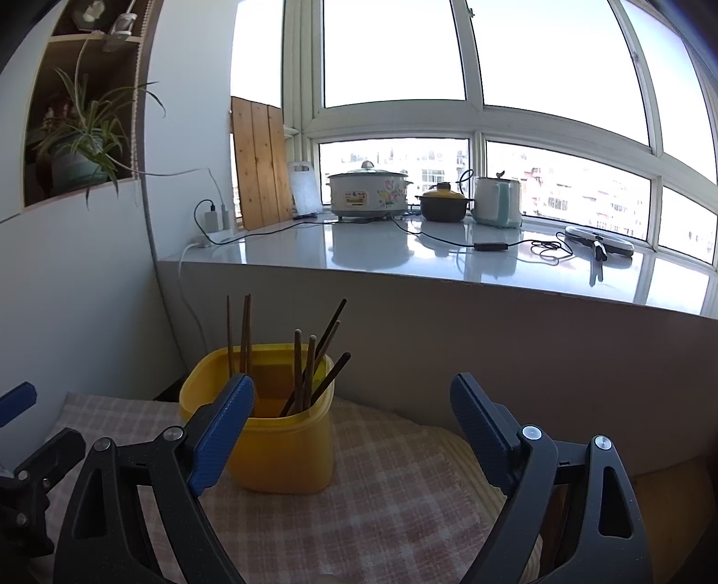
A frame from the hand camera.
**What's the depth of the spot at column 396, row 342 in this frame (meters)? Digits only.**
0.379

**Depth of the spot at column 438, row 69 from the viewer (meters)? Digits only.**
0.796

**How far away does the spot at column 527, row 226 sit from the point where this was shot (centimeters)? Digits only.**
81.1

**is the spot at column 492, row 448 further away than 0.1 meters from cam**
No

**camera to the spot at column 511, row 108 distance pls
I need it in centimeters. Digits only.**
76.2

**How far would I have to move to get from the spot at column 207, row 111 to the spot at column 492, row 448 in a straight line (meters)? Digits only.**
0.859

